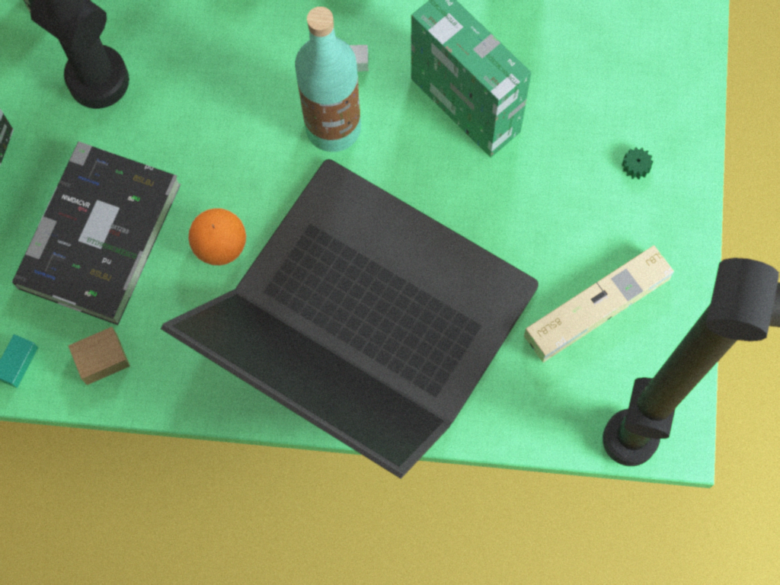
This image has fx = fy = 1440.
[request] Where along the depth axis is the box located at <598, 303>, counting from the camera (m)?
[reply] ~1.83 m.
[request] Depth to the book located at <97, 233>, please. Measure in m.
[reply] ~1.87 m.
[request] How far off is the spot at pixel <506, 78> from whoever took this picture (m)?
[reply] ~1.77 m.
[request] Tell me the distance from the viewpoint to the laptop located at <363, 318>. Measure in m.
[reply] ~1.85 m.
[request] Is the block located at <361, 57> nearer to the camera than the spot at pixel <55, 551>, or the other way round?
[reply] The block located at <361, 57>.
